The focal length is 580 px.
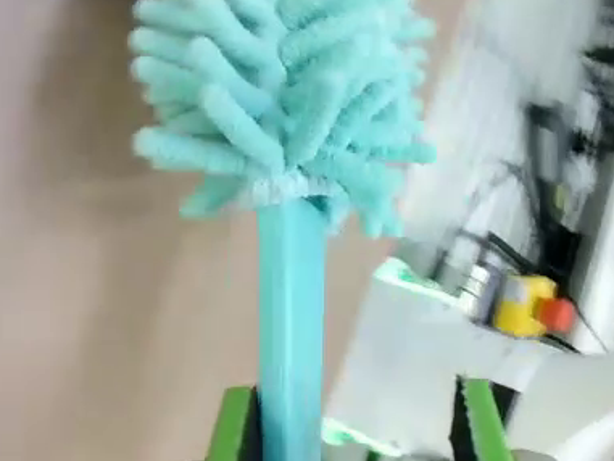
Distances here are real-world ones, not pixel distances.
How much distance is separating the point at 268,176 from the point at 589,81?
2.825 ft

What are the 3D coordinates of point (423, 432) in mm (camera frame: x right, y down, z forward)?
(92, 162, 444)

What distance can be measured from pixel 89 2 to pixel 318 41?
10.2 cm

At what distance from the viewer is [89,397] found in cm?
22.1

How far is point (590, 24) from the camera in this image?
81.7cm

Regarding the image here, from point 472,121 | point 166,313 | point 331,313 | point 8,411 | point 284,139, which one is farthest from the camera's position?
point 472,121

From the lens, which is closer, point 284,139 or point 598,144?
point 284,139

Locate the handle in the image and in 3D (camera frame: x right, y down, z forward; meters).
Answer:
[290, 392], at (-0.004, 0.039, 0.140)

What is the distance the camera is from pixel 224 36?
0.449 ft

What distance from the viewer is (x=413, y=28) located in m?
0.164

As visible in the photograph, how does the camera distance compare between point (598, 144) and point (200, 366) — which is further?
point (598, 144)

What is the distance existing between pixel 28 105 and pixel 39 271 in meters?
0.060

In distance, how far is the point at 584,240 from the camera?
0.774m

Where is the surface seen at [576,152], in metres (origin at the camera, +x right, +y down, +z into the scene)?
(0.396, -0.121, 0.802)

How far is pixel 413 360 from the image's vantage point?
443 mm

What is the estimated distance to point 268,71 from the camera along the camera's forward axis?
0.142m

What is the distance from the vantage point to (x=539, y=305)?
0.683 meters

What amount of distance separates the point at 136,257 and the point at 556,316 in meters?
0.582
